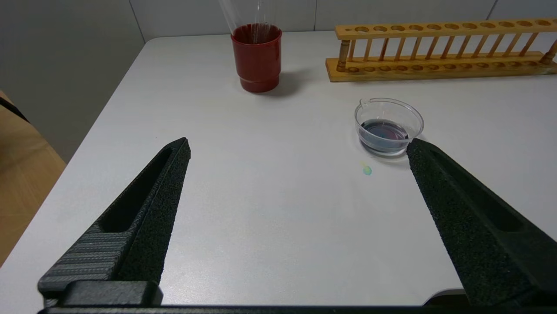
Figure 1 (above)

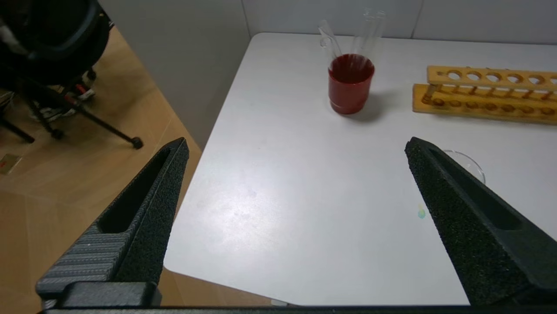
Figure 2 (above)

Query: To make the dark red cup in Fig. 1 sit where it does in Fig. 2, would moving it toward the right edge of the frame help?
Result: yes
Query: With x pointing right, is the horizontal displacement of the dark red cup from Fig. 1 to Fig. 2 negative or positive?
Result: positive
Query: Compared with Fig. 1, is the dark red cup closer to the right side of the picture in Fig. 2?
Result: yes
